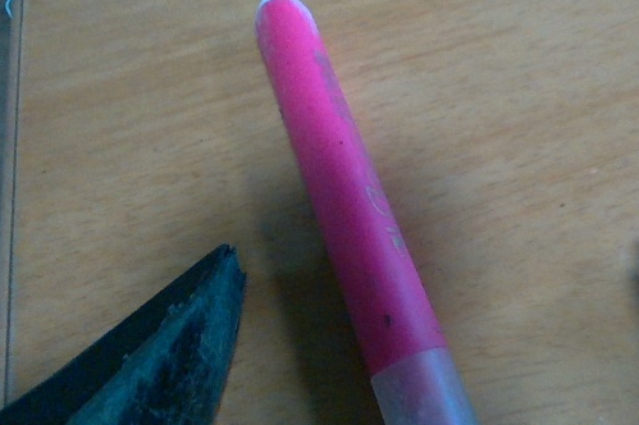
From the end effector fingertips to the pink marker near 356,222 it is 0.019 meters.
